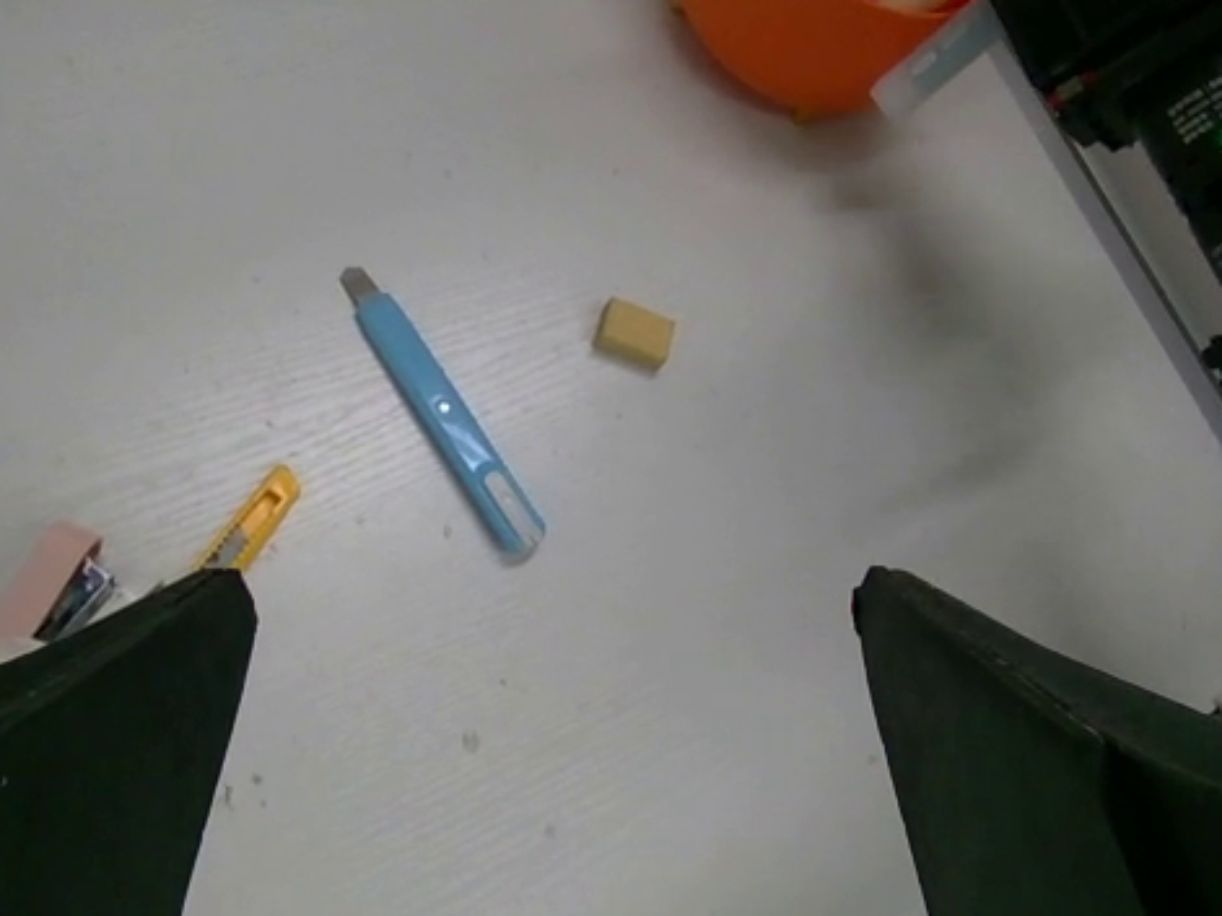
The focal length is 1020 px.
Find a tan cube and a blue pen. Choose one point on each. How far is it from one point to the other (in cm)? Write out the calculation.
Tan cube: at (634, 333), depth ≈ 45.7 cm
Blue pen: at (502, 504), depth ≈ 41.0 cm
Gap across the image ≈ 9.4 cm
Depth gap = 45.7 − 41.0 = 4.7 cm
Distance = √(gap across the image² + depth gap²) = √(9.4² + 4.7²) = 10.5 cm
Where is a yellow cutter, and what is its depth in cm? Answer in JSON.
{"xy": [250, 530], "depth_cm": 38.2}
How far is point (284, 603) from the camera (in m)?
0.380
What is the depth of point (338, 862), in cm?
35.9
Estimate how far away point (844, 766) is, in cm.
43.8
